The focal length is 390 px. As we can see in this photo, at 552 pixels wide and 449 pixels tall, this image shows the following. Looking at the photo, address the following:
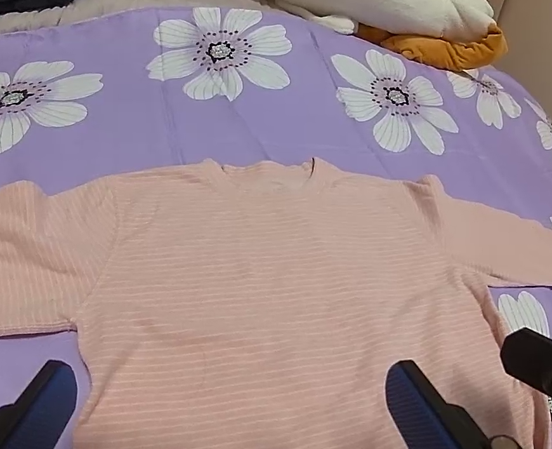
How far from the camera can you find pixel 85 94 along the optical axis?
0.46 m

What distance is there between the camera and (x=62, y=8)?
546mm

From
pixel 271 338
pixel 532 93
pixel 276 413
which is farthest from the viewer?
pixel 532 93

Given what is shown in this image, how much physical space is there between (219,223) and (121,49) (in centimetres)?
40.6

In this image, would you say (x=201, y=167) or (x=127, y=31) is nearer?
(x=201, y=167)

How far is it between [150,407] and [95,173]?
9.51 inches

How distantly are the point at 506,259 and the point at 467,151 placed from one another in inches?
9.26

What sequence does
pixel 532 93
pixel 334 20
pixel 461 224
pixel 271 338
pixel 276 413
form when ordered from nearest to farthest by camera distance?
pixel 276 413, pixel 271 338, pixel 461 224, pixel 334 20, pixel 532 93

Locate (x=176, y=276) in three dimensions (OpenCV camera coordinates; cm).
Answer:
(-7.5, 3.9, 28.5)

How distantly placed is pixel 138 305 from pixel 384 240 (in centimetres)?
24.0

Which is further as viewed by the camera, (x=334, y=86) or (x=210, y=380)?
(x=334, y=86)

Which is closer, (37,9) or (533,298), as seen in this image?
(533,298)

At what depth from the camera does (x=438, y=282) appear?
0.35 metres

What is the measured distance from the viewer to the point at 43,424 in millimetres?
76

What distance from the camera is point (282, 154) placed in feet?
1.48

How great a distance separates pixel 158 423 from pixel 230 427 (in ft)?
0.14

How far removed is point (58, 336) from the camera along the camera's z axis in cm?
22.6

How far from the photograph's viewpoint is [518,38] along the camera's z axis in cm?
132.3

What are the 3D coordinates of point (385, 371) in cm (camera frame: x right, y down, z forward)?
(8.4, 10.8, 26.9)

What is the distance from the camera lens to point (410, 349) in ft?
0.95

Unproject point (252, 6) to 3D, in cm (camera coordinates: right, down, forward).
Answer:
(-4.0, -48.4, 76.6)

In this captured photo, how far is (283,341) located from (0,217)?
248mm

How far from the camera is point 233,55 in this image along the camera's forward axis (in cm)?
58.3
